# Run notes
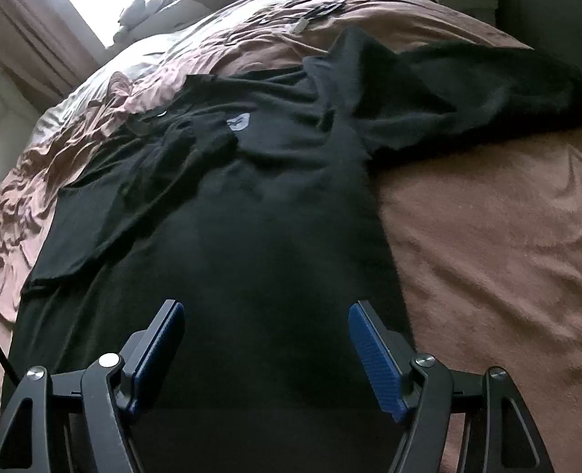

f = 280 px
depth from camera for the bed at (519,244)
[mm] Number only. 149
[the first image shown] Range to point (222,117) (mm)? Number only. 351
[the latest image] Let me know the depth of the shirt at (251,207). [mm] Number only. 244
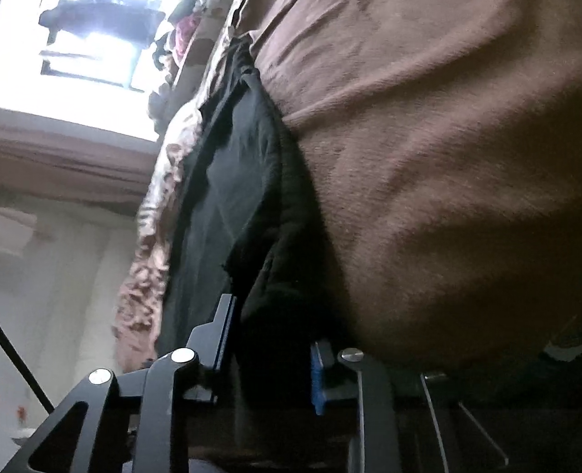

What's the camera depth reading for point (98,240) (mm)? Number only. 1802
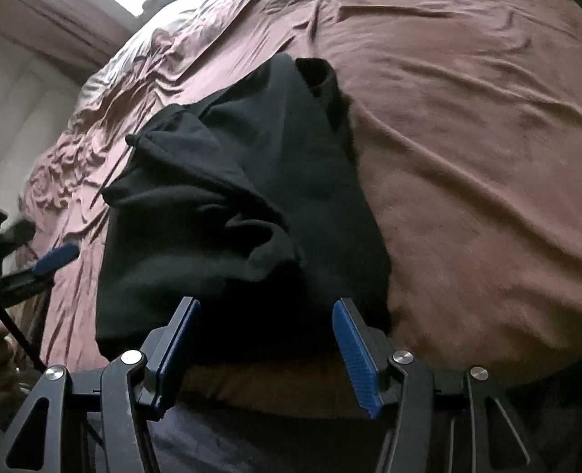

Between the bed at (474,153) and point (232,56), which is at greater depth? point (232,56)
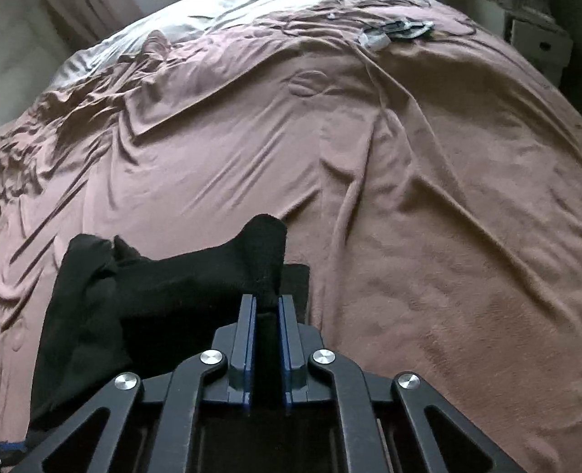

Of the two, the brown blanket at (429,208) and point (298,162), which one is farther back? point (298,162)
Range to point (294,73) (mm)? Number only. 367
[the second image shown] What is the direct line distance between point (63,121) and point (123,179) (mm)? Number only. 710
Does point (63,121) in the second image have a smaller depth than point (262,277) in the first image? no
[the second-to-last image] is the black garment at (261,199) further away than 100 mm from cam yes
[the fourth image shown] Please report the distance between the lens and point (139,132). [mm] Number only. 399
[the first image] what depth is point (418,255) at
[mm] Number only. 178
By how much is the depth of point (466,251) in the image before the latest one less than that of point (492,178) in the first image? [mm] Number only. 30
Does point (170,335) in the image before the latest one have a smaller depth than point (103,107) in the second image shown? yes
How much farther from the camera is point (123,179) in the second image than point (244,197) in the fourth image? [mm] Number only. 1590
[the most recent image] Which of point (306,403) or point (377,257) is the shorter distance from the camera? point (306,403)
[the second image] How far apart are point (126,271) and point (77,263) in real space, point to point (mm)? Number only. 370
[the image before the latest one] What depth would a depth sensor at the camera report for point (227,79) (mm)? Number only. 417
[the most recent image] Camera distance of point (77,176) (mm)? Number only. 414
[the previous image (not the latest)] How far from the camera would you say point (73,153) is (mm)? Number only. 795
